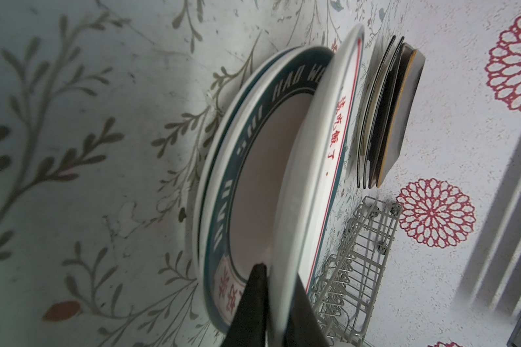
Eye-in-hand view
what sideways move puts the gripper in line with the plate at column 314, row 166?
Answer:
Right: 1.3 centimetres.
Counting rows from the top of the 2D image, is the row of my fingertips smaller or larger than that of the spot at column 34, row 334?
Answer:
Smaller.
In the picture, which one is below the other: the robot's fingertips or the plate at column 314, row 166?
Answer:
The robot's fingertips.
